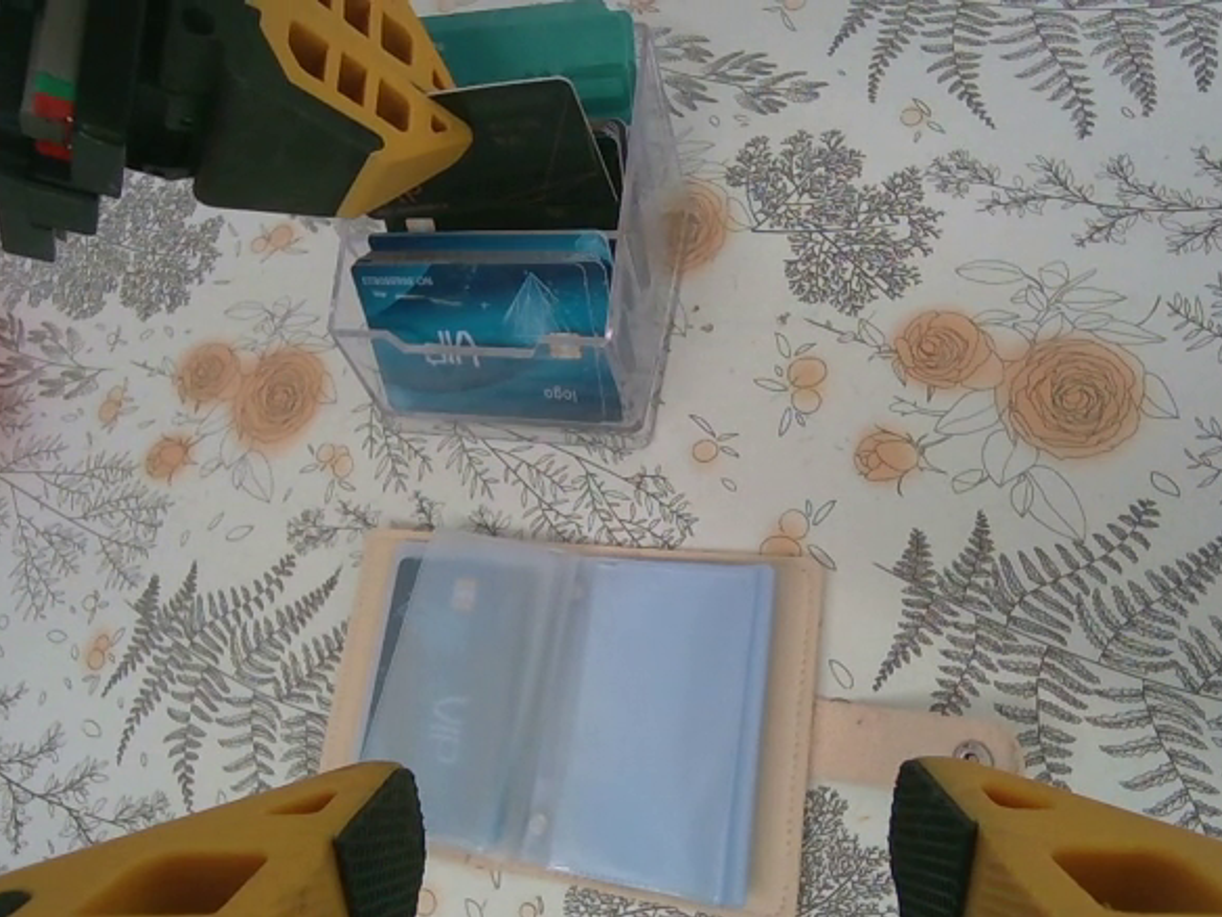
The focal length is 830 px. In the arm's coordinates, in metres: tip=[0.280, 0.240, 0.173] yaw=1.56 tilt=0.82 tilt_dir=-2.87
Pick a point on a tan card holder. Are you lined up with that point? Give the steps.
Tan card holder: at (578, 712)
Going straight down, the gripper lands at: (814, 784)
Gap right in the image ~ -0.070 m
Gap up in the image ~ 0.022 m
Image right, in the arm's axes = (cos(yaw), sin(yaw)) = (cos(1.56), sin(1.56)) = (0.011, 1.000)
Image up, in the arm's axes = (-sin(yaw), cos(yaw)) = (-1.000, 0.011)
Move = gap right * image right + gap up * image up = -0.070 * (0.011, 1.000) + 0.022 * (-1.000, 0.011) = (-0.023, -0.070) m
Target = tip + move = (0.280, 0.240) + (-0.023, -0.070) = (0.257, 0.170) m
Length of the move = sqrt((-0.023)**2 + (-0.070)**2) = 0.074 m
Lined up (within 0.02 m)? 0.074 >= 0.02, so no
